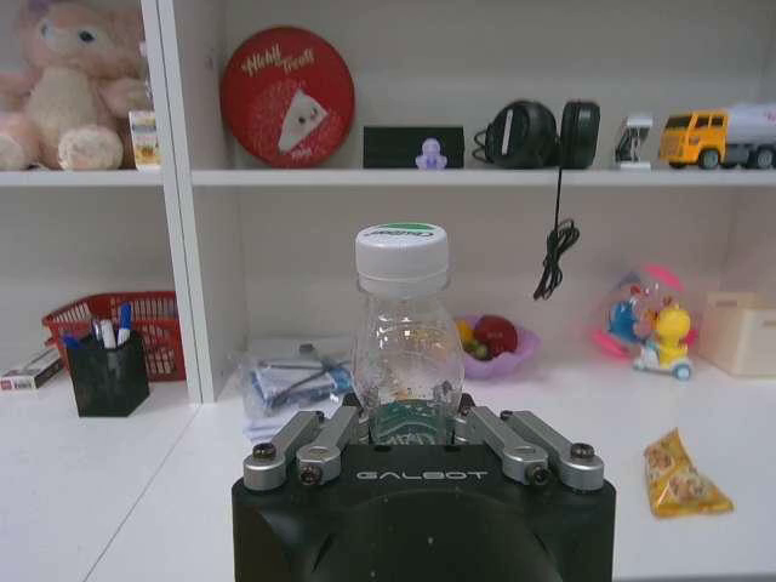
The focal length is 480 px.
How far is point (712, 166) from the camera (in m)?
0.717
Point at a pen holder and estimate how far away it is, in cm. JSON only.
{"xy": [107, 367], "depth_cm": 66.0}
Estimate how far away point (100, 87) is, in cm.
73.3
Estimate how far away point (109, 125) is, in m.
0.743
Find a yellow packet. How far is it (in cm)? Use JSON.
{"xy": [682, 477], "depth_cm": 49.6}
